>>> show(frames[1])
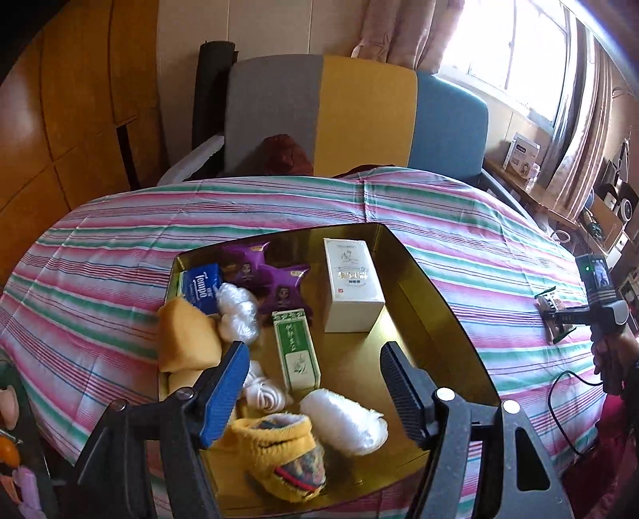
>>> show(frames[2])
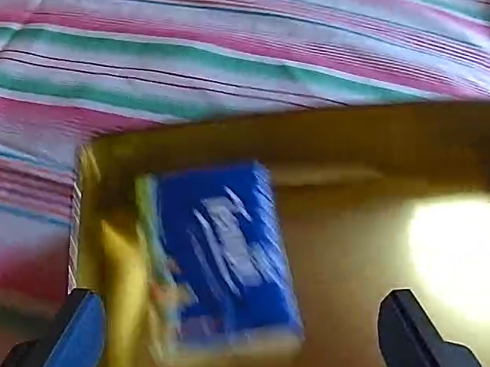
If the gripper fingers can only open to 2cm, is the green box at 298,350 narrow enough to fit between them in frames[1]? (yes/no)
no
